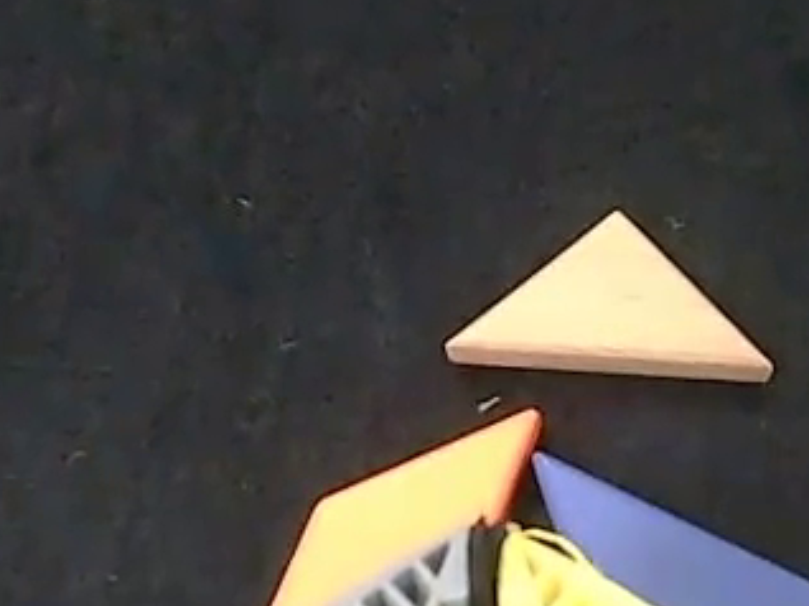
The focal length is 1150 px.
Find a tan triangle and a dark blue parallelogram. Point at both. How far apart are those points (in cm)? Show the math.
Tan triangle: at (611, 309), depth ≈ 17.2 cm
Dark blue parallelogram: at (698, 584), depth ≈ 15.6 cm
Difference in the image plane ≈ 4.0 cm
Depth difference = 17.2 - 15.6 = 1.6 cm
Straight-line distance = √(difference in the image plane² + depth difference²) = √(4.0² + 1.6²) = 4.3 cm
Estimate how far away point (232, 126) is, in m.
0.20
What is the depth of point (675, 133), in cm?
19.0
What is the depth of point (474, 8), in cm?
20.1
